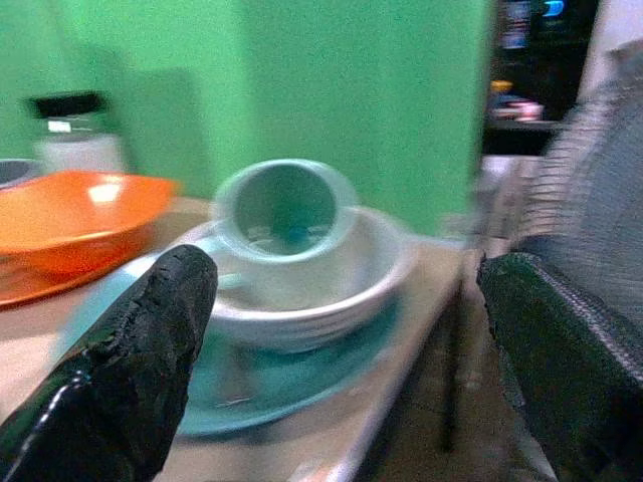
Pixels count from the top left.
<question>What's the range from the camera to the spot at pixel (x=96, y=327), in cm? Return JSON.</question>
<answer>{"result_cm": 6.4}</answer>
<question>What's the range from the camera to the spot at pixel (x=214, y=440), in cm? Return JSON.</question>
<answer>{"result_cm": 20.3}</answer>
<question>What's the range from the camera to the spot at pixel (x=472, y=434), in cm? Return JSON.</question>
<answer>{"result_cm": 86.3}</answer>
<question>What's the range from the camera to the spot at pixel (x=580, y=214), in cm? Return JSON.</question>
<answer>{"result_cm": 36.6}</answer>
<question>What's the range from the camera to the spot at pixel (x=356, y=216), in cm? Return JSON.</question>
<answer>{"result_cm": 28.2}</answer>
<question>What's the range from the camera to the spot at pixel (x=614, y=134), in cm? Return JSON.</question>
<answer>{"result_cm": 34.0}</answer>
